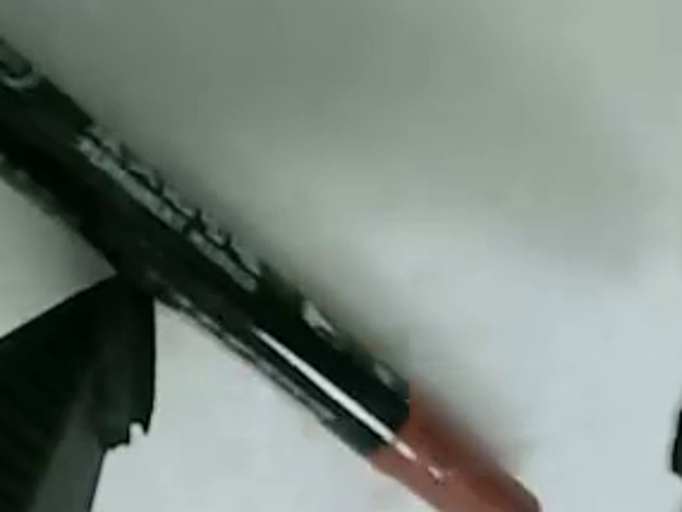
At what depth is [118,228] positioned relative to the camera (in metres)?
0.124

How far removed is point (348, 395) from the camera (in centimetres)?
14.0

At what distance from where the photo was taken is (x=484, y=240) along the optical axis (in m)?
0.140

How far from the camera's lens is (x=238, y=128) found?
0.126 m

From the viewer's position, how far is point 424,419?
146 mm

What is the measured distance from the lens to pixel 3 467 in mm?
98

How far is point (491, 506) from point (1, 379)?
7.3 cm

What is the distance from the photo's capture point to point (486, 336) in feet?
0.486

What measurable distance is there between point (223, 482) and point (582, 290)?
55 millimetres

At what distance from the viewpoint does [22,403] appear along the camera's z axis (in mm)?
107

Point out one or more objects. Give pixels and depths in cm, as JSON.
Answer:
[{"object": "pen", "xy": [61, 156], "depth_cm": 11.8}]

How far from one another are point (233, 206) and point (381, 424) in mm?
35

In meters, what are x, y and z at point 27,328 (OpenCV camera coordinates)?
(-0.034, 0.008, 0.116)

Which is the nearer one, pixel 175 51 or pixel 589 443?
pixel 175 51

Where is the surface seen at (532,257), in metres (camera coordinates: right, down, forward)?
(0.024, 0.000, 0.143)

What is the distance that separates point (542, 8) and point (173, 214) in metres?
0.049
